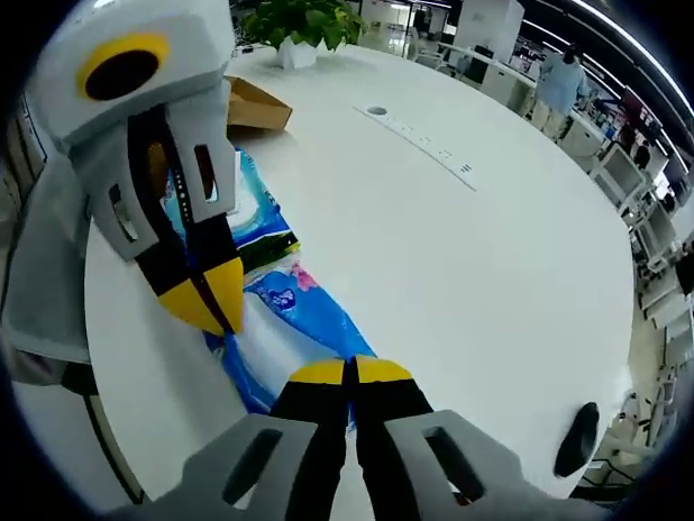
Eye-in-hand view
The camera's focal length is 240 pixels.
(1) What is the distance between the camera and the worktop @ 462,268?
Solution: 22.8 centimetres
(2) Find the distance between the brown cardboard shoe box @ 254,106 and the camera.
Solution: 25.4 centimetres
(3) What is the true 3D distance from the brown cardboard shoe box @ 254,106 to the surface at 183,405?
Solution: 35.8 centimetres
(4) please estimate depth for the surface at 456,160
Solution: 32.8 centimetres
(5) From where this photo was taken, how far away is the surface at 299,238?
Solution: 23.6 centimetres
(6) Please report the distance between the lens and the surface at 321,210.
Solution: 25.6 centimetres
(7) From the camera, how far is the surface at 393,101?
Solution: 42.8 centimetres
